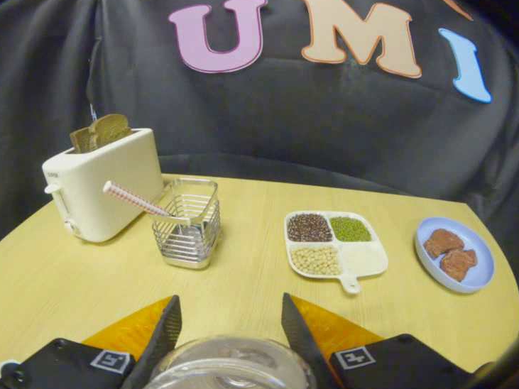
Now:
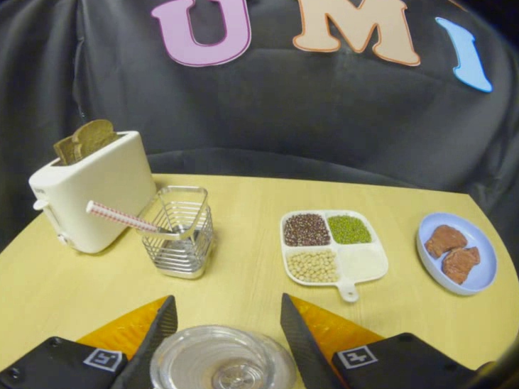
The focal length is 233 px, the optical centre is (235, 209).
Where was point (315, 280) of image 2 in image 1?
[318, 272]
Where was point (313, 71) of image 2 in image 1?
[319, 81]
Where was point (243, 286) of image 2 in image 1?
[247, 277]
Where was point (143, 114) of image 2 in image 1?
[154, 116]
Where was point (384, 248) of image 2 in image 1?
[384, 247]
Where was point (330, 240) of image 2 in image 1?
[332, 237]
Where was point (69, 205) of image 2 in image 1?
[80, 191]
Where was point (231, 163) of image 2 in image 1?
[236, 168]
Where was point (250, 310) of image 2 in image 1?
[253, 304]
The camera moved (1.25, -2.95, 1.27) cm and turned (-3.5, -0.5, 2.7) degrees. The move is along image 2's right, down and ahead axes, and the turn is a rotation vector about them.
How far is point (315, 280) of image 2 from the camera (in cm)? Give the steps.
In image 1: (318, 272)
Lens distortion: too large to triangulate
Depth by eye ~ 26.4 cm
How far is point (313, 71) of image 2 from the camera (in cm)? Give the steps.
In image 1: (319, 81)
Lens distortion: too large to triangulate
Depth by eye ~ 44.0 cm
